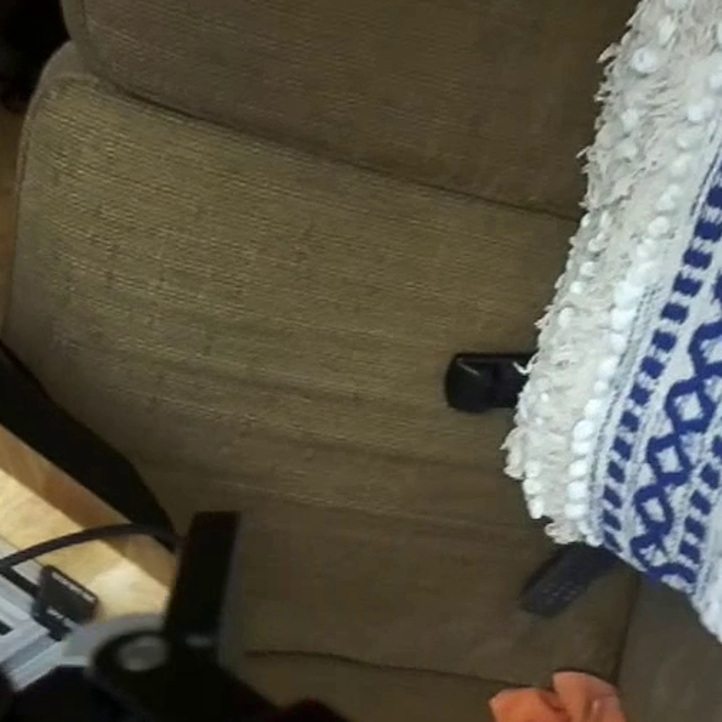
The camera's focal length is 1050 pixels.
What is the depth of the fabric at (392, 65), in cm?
69.5
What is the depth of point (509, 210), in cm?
77.2
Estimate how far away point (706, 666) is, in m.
0.963
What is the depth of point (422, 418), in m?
0.867
